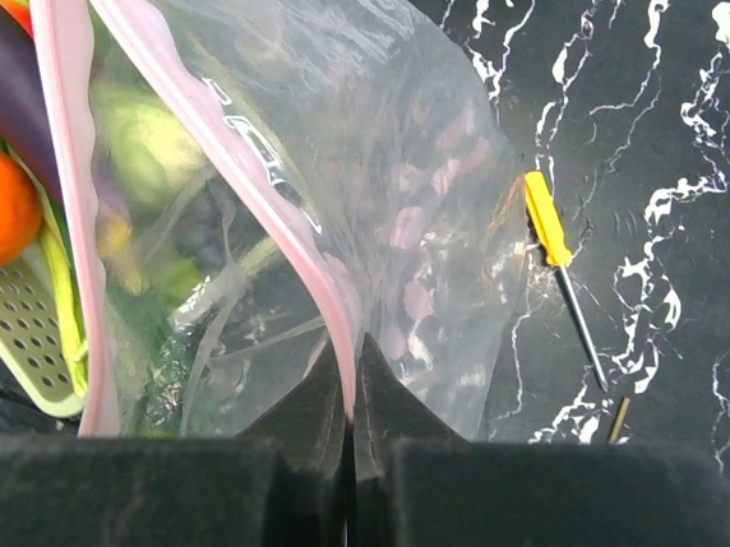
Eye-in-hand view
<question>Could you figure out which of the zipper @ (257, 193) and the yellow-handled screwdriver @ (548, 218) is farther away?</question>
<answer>yellow-handled screwdriver</answer>
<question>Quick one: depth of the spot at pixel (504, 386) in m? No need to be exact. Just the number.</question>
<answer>0.40</answer>
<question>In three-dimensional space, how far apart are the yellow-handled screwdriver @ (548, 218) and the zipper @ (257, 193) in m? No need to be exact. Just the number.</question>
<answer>0.35</answer>
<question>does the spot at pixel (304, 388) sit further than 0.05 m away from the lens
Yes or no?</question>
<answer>Yes.</answer>
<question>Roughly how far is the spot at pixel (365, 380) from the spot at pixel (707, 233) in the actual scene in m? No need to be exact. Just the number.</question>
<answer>0.39</answer>
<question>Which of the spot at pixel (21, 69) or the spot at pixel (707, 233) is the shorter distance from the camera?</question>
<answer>spot at pixel (21, 69)</answer>
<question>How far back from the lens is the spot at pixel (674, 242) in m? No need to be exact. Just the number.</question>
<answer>0.40</answer>
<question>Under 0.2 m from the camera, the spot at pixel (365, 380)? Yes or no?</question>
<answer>Yes.</answer>
